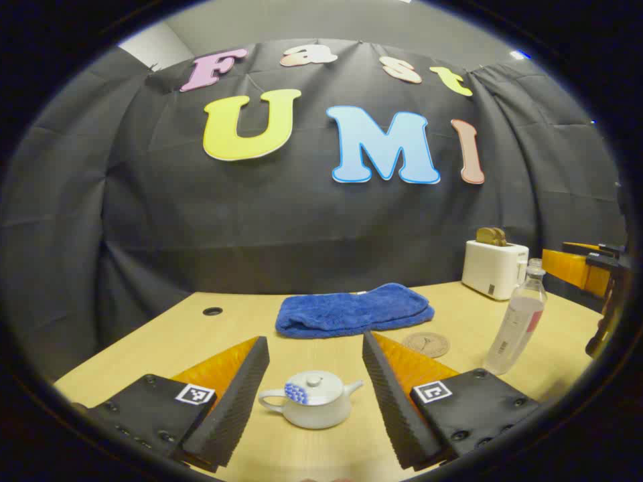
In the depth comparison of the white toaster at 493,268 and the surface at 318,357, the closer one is the surface at 318,357.
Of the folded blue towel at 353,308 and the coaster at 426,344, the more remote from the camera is the folded blue towel.
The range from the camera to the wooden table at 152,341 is 12.0 inches.
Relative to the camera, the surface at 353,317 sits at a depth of 17.3 inches.
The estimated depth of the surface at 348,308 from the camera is 18.5 inches.
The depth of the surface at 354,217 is 25.1 inches.
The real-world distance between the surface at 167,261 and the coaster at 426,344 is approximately 30.8 inches.
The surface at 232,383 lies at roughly 2.8 inches from the camera.
